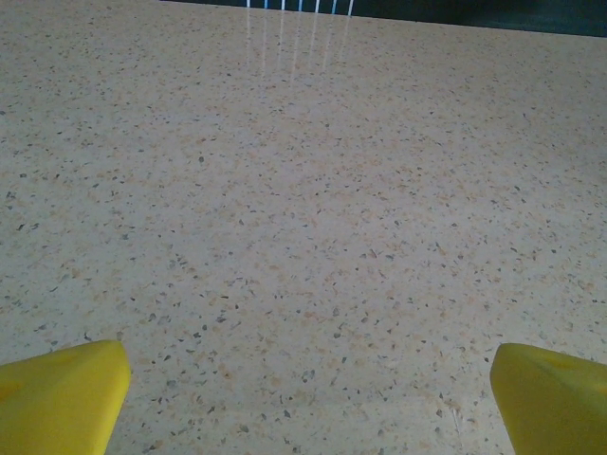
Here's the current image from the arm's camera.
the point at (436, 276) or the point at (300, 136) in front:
The point at (436, 276).
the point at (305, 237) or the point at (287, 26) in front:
The point at (305, 237).
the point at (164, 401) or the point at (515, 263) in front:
The point at (164, 401).
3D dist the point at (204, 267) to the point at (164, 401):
6.3 cm.
